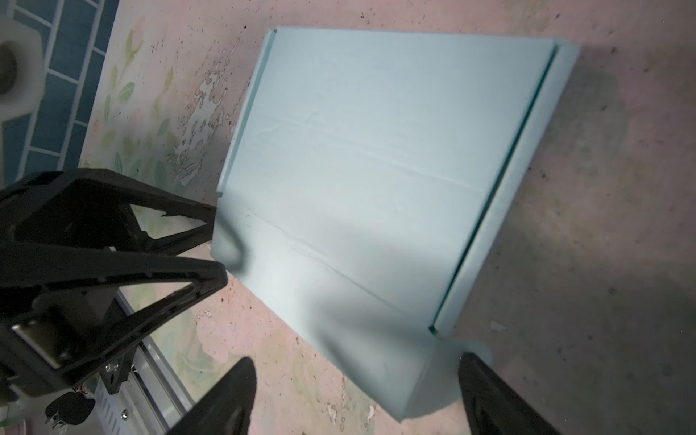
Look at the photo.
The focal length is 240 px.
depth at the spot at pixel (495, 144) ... 8.5 centimetres
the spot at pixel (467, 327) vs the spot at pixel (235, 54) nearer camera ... the spot at pixel (467, 327)
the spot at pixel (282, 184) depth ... 13.1 centimetres
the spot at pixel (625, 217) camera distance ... 9.9 centimetres
